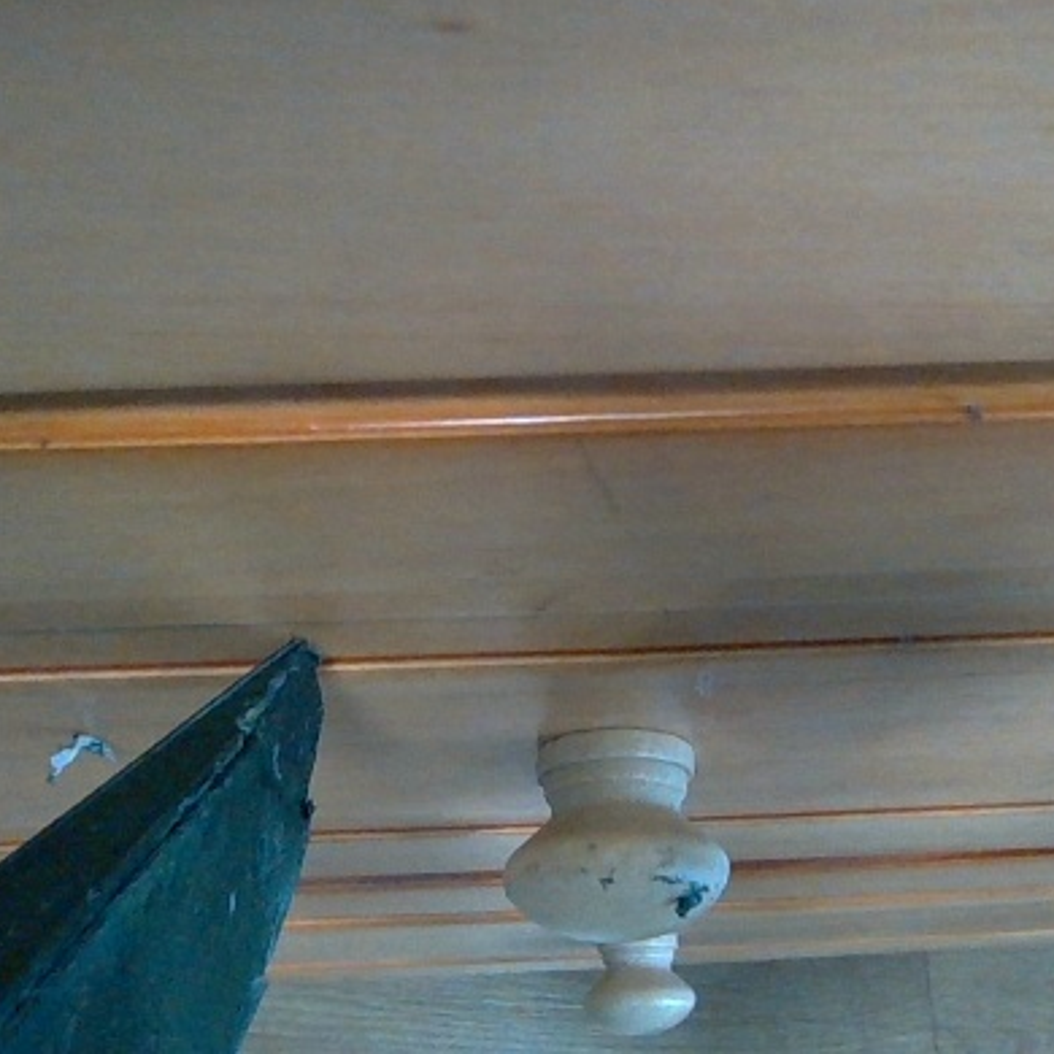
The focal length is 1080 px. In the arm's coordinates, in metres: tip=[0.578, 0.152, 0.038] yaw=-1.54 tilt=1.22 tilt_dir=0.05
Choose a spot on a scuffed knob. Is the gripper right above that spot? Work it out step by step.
Scuffed knob: pixel (614, 852)
Spot straight below the gripper: (732, 659)
Gap right in the picture ~ -0.011 m
Gap up in the picture ~ -0.011 m
Picture right, in the arm's axes = (cos(yaw), sin(yaw)) = (cos(-1.54), sin(-1.54)) = (0.031, -1.000)
Picture up, in the arm's axes = (-sin(yaw), cos(yaw)) = (1.000, 0.031)
Move = gap right * picture right + gap up * picture up = -0.011 * (0.031, -1.000) + (-0.011) * (1.000, 0.031) = (-0.011, 0.011) m
New position = tip + move = (0.578, 0.152) + (-0.011, 0.011) = (0.567, 0.163) m
Length of the move = sqrt((-0.011)**2 + 0.011**2) = 0.016 m
Lined up (within 0.02 m)? 0.016 < 0.02, so yes
